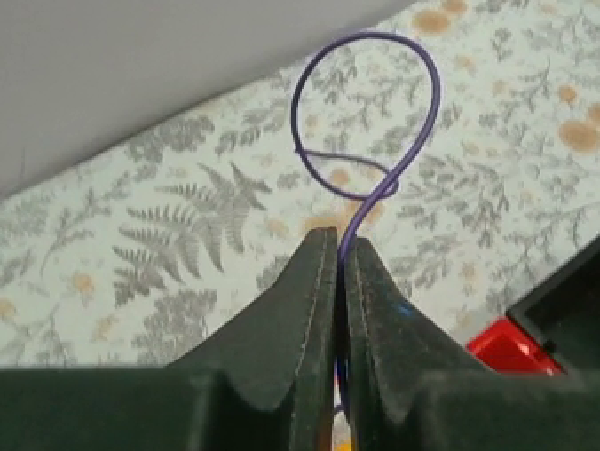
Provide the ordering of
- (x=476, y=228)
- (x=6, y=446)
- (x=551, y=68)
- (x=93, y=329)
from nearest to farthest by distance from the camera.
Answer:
(x=6, y=446), (x=93, y=329), (x=476, y=228), (x=551, y=68)

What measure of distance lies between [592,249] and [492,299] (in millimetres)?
95

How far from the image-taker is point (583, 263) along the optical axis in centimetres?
46.4

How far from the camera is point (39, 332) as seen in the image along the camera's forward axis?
1.731ft

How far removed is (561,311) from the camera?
51.3 centimetres

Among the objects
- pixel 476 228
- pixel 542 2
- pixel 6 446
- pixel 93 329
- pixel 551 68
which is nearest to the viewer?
pixel 6 446

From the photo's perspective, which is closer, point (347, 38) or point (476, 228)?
point (476, 228)

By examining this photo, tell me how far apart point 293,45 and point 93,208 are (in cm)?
24.9

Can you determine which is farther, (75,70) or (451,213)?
(451,213)

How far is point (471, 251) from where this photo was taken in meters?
0.56

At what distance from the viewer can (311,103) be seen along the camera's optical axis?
65.5 cm

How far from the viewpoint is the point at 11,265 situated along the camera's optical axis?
55.9 centimetres

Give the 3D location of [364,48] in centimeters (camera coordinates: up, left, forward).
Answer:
(18.1, -6.7, 69.8)

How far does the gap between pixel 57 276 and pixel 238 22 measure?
260mm

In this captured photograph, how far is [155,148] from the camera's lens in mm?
625

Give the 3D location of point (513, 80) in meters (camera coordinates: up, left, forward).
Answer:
(0.144, -0.214, 0.673)

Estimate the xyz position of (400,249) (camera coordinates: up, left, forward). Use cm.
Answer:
(-1.9, -8.2, 56.5)

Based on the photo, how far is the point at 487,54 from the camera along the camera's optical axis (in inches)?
27.39

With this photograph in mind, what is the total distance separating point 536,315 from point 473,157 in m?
0.20

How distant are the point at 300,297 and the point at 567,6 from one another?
29.41 inches

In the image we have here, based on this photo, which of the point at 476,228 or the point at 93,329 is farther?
the point at 476,228

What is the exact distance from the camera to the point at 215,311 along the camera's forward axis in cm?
53.4

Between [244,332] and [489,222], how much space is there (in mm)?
515
